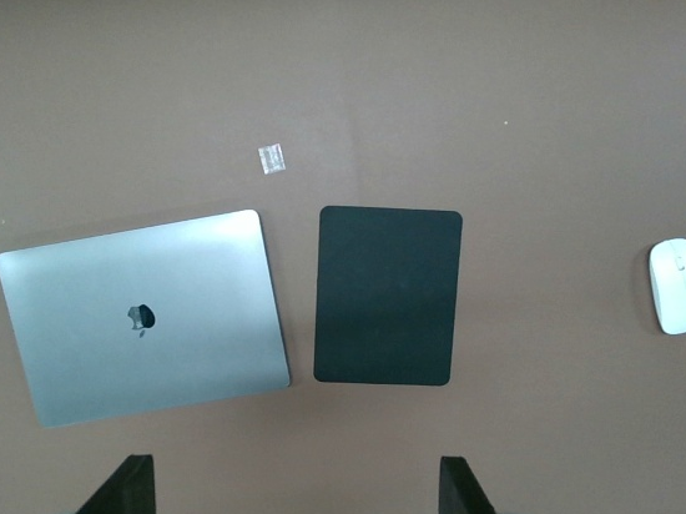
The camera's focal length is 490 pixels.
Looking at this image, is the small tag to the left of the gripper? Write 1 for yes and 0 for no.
1
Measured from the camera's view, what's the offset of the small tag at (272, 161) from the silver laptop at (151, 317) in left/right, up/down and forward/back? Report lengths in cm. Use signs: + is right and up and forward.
(13.9, 17.5, -1.1)
